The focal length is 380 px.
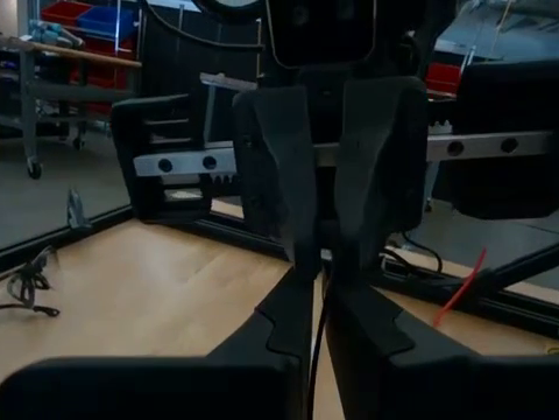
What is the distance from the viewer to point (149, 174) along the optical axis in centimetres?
16.9

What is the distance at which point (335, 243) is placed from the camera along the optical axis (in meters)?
0.106

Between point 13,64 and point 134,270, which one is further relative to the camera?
point 13,64

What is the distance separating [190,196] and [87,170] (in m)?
3.476

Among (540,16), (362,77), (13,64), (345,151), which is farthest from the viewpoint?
(540,16)

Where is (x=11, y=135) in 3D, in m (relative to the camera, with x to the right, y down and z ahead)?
(-2.362, -0.652, 3.342)

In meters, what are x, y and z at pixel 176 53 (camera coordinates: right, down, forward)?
(-1.097, -1.673, 4.047)

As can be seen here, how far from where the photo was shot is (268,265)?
0.529 m

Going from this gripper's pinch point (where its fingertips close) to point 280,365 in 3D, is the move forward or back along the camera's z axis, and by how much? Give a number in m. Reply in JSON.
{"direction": "back", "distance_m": 0.073}

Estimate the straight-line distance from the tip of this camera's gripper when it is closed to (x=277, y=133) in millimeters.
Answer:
55

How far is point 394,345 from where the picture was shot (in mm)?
60

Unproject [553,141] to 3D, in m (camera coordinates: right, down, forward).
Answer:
(0.107, -0.027, 0.144)

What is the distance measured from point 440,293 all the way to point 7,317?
0.485 metres

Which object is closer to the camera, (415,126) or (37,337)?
(415,126)

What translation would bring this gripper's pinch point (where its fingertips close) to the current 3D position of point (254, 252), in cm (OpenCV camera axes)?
(-4.9, 4.3, 45.4)

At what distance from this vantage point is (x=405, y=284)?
50.8cm

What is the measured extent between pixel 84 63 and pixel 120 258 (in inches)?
149.89

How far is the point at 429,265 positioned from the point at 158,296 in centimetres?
38.9

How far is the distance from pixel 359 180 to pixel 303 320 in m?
0.056

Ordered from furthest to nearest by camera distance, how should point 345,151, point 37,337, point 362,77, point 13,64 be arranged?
point 13,64, point 37,337, point 362,77, point 345,151

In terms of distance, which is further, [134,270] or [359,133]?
[134,270]

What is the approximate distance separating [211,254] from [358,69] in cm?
41.3

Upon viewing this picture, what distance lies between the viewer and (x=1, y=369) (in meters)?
0.286

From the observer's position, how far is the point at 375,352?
6.4cm

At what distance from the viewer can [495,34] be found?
14.184 ft

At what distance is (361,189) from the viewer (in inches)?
4.38

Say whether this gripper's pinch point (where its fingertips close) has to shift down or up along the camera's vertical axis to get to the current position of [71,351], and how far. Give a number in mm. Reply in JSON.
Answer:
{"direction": "down", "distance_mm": 98}
